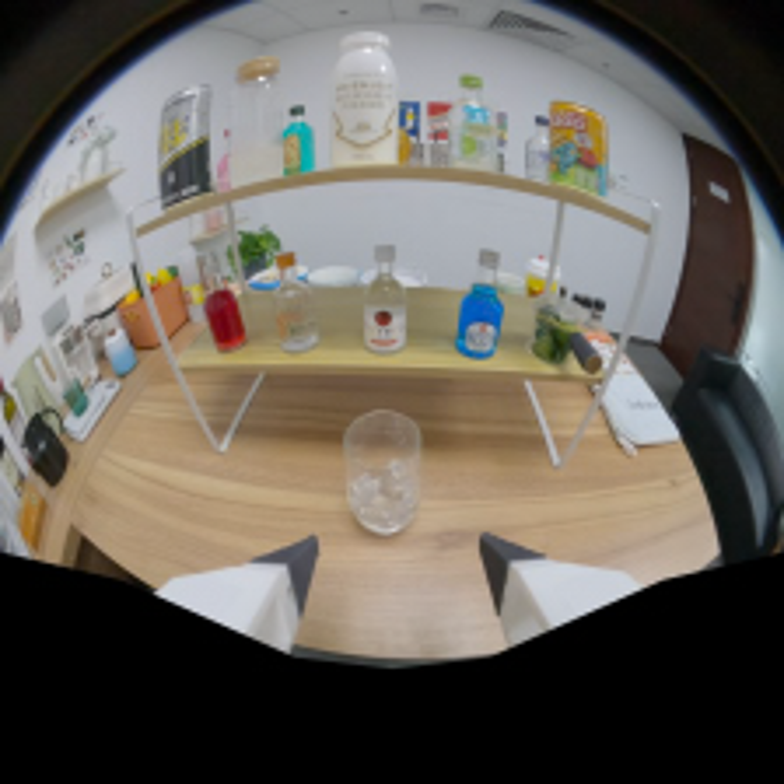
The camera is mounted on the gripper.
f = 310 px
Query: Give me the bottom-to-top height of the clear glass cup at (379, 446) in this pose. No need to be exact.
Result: Its top is 14 cm up.
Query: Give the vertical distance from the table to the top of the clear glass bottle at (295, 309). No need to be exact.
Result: Its top is 25 cm up.
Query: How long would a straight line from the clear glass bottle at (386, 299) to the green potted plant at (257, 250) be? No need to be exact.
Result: I get 132 cm.
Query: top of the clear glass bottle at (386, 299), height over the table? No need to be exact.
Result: Its top is 25 cm up.
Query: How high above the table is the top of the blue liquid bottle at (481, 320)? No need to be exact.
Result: Its top is 24 cm up.
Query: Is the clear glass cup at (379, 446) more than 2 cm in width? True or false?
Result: true
